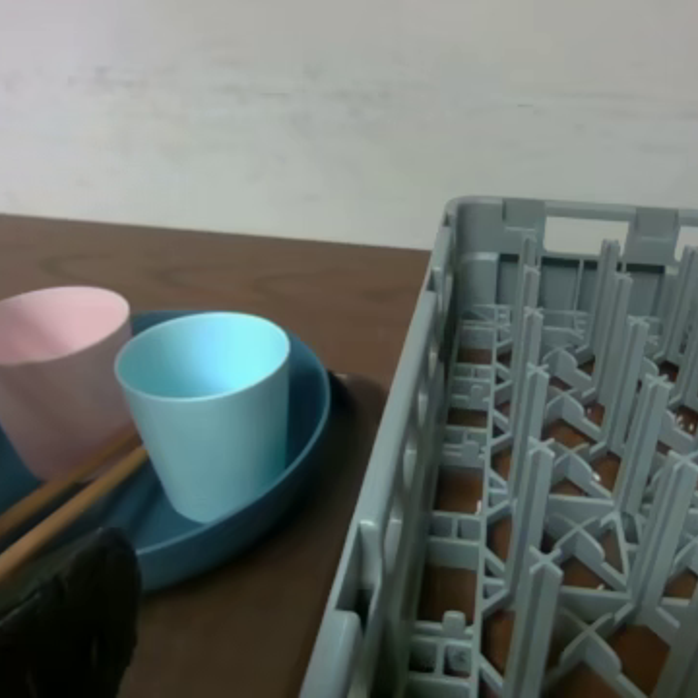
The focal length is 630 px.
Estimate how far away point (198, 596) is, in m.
0.277
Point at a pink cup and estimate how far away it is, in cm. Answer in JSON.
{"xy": [45, 369], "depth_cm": 27.8}
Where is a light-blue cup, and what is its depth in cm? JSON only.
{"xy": [204, 365], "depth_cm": 31.4}
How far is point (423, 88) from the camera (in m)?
0.542
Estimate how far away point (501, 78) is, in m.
0.529
